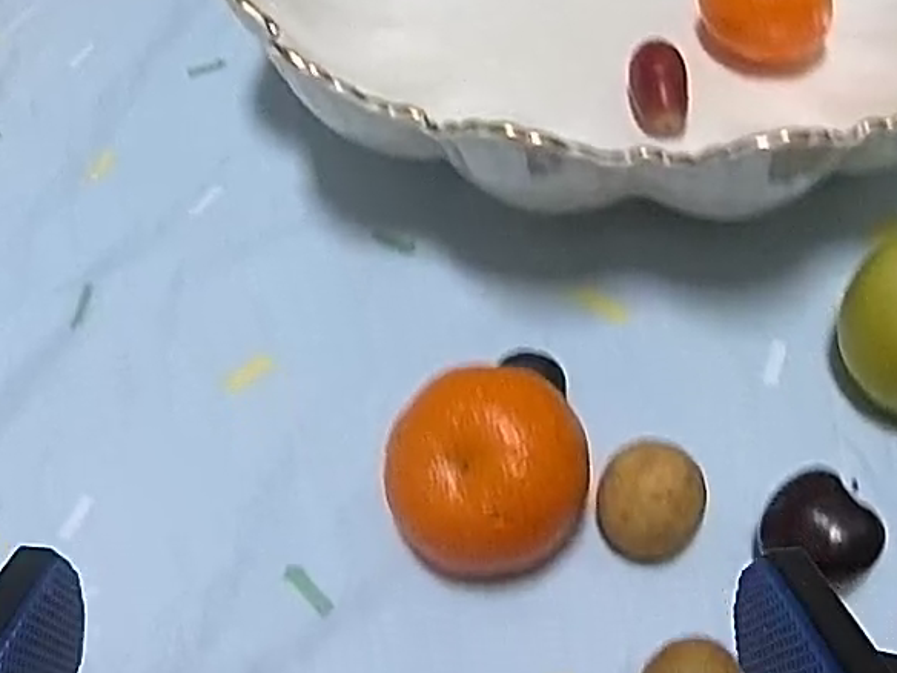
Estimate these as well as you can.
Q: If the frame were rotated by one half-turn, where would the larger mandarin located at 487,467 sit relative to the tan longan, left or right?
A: right
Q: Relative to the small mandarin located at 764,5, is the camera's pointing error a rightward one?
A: no
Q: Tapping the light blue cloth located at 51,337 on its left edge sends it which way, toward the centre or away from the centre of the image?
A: toward the centre
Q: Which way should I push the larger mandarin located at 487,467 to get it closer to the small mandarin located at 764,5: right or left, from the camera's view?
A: right
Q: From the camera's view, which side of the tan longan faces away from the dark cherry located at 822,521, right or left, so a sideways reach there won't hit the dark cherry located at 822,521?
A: left
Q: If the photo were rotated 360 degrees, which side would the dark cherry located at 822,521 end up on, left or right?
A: right
